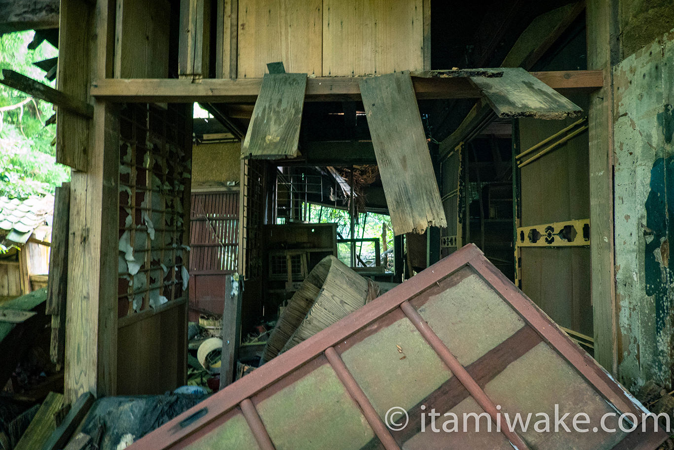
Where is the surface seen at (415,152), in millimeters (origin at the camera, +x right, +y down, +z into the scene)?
(580, -530, 2749)

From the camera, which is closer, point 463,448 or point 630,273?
point 463,448

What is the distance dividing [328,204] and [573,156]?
8.99 m

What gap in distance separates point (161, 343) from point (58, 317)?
122 cm

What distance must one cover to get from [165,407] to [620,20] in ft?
15.4

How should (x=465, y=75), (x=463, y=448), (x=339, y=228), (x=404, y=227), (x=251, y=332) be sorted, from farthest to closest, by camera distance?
1. (x=339, y=228)
2. (x=251, y=332)
3. (x=465, y=75)
4. (x=404, y=227)
5. (x=463, y=448)

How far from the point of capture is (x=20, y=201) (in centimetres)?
770

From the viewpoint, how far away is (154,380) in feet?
13.2

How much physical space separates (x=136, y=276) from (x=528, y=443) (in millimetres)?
3485

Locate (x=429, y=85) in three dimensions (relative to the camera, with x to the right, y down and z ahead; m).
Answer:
(0.77, -1.16, 3.14)

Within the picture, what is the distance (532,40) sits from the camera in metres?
3.92

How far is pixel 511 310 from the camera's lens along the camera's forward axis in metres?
2.06

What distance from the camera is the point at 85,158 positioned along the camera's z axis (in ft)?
10.5

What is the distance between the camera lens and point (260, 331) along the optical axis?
688cm

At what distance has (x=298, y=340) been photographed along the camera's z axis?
252 centimetres

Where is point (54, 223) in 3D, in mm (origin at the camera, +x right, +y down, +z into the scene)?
(-2326, -10, 3179)

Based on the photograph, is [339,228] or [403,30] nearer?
[403,30]

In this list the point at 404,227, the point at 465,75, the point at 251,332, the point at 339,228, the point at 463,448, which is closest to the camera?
the point at 463,448

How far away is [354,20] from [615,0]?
2.08 m

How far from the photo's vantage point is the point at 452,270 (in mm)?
2220

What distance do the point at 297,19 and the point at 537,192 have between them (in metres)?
3.08

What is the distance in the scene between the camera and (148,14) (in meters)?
3.74

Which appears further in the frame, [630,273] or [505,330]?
[630,273]
